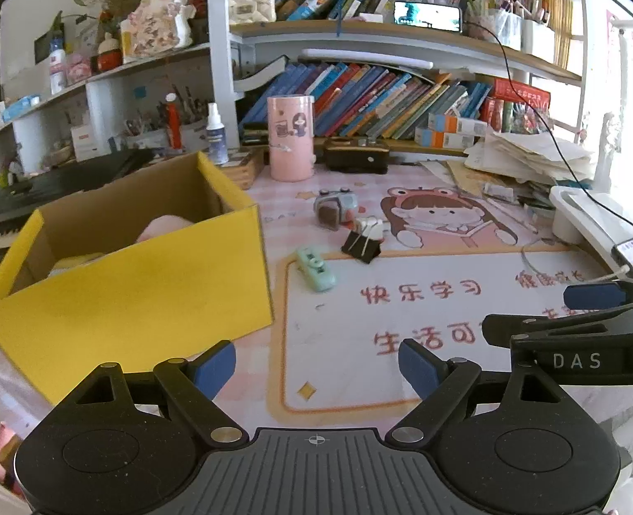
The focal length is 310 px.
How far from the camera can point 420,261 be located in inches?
13.73

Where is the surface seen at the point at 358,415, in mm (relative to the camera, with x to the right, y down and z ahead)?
(30, 111, 196)

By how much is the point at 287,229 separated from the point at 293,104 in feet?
0.778

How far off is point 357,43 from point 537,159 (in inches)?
19.92

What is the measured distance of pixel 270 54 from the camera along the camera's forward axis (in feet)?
2.416

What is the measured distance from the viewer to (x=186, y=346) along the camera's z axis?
230mm

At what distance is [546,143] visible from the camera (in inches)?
20.47

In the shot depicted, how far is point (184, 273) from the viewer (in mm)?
199

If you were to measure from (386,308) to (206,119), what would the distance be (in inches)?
28.88

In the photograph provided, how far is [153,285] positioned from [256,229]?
0.270 ft

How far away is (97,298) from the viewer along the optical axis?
168 mm

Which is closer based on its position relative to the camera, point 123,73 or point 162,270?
point 162,270

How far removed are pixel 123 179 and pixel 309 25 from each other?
0.474 m

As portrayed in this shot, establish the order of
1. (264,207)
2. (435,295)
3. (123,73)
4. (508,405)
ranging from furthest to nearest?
1. (123,73)
2. (264,207)
3. (435,295)
4. (508,405)

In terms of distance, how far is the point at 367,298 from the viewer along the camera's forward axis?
0.298 metres

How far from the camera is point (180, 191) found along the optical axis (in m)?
0.359

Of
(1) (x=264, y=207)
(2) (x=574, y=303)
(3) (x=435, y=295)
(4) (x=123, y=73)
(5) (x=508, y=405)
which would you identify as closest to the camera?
(5) (x=508, y=405)

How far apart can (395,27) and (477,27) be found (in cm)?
20.2

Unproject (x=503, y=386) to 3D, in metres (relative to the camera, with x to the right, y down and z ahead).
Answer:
(0.059, 0.040, 0.078)

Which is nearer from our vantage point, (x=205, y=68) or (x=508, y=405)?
(x=508, y=405)

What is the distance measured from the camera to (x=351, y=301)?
0.295 meters

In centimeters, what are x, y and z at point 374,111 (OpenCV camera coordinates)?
(13.8, -35.0, 67.3)

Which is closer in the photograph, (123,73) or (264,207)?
(264,207)
